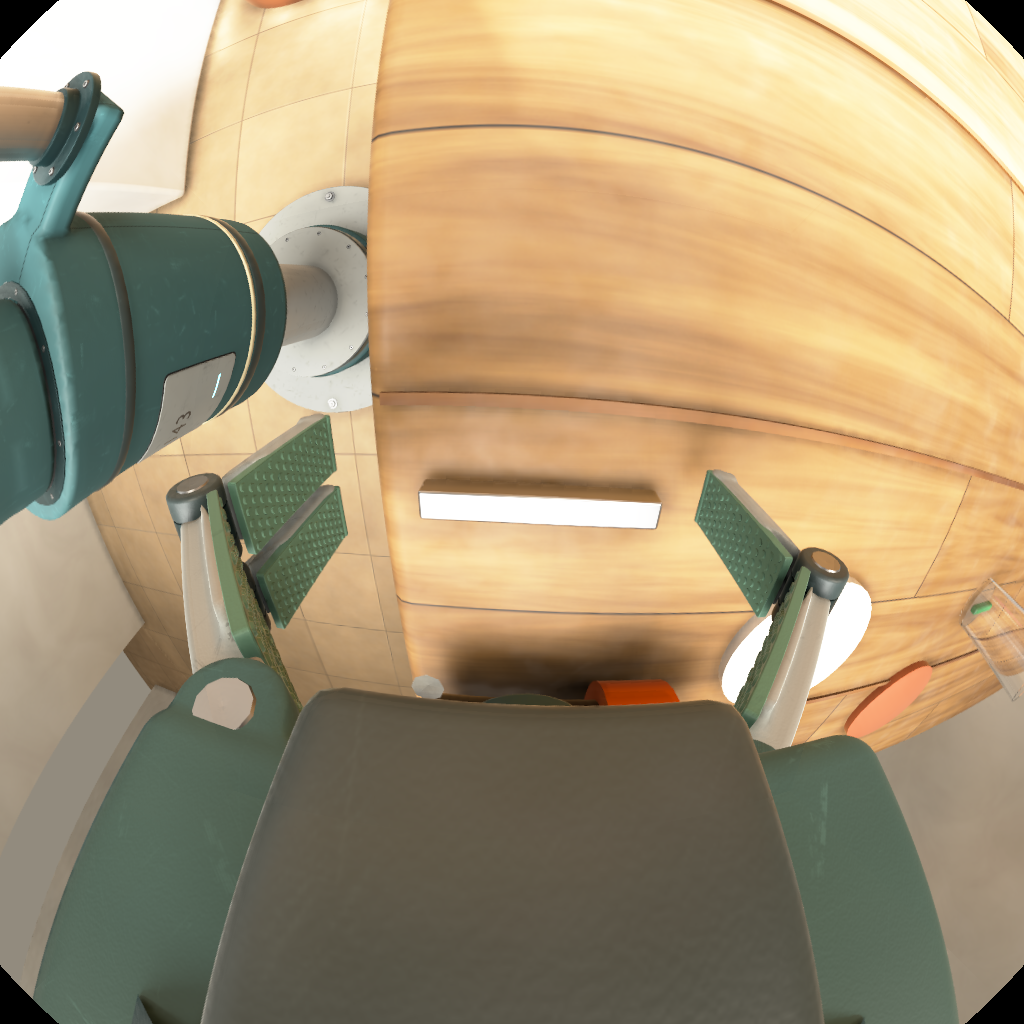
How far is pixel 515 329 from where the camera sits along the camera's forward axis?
170 mm

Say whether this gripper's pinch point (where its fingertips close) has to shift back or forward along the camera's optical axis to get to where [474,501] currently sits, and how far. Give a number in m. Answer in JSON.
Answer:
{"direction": "forward", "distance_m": 0.019}

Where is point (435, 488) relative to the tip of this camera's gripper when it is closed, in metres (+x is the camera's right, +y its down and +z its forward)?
(-0.040, 0.000, 0.021)

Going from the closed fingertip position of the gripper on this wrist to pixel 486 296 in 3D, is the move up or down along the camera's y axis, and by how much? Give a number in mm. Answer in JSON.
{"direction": "up", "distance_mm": 82}

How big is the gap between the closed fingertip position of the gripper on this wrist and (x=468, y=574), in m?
0.083

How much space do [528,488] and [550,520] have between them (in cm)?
1.9

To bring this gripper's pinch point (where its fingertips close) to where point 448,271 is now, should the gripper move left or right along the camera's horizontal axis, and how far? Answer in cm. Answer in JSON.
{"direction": "left", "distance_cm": 3.1}

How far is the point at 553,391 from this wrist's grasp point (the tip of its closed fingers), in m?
0.047

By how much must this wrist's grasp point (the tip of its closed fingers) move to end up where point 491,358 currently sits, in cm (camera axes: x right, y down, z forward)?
(-1.3, -5.7, 0.1)

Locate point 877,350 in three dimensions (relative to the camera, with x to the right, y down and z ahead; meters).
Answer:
(0.207, -0.092, 0.155)

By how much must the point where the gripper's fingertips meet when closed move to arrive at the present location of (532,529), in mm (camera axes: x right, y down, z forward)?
(7, 21, 45)

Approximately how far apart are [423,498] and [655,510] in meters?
0.113

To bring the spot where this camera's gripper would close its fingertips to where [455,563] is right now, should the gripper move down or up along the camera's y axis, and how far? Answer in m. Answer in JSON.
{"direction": "down", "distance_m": 0.041}

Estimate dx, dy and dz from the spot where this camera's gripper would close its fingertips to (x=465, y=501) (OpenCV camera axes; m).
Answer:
(-0.026, 0.007, 0.019)

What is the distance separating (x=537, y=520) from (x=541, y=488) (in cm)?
1.6

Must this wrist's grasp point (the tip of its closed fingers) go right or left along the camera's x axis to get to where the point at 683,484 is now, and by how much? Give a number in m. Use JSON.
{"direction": "right", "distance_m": 0.087}

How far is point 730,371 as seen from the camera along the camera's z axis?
0.173 m

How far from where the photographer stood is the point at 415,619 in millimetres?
257

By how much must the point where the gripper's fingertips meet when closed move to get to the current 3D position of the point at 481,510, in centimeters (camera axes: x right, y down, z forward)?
(-1.8, 1.1, 2.2)

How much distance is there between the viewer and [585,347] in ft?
0.565
